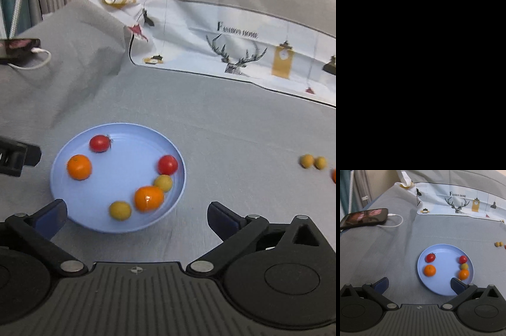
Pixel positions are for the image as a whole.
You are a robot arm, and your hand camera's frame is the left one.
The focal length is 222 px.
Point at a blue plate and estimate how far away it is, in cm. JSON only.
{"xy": [115, 133], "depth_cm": 38.9}
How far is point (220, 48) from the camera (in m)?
0.593
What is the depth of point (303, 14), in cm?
40.5
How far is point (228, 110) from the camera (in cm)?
45.8
